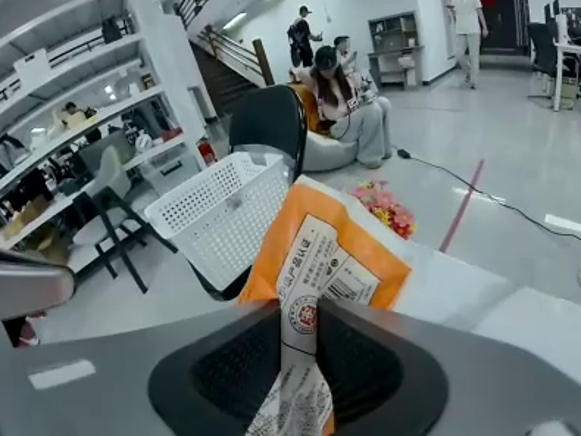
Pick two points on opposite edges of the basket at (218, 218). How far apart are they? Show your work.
Real size ~ 31.9 cm
Opposite edges: (181, 251), (283, 162)
Size in pixels = sqrt((283 - 181)**2 + (251 - 162)**2) = 135 px
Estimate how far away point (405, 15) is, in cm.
290.1
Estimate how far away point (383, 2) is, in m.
3.02
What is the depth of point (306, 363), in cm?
9.0
